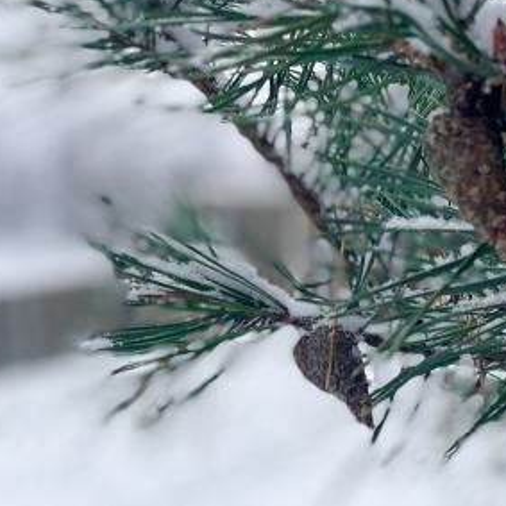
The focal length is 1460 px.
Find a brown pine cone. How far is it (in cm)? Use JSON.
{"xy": [476, 163], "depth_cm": 37.2}
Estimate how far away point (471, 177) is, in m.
0.374
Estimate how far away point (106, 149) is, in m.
0.499
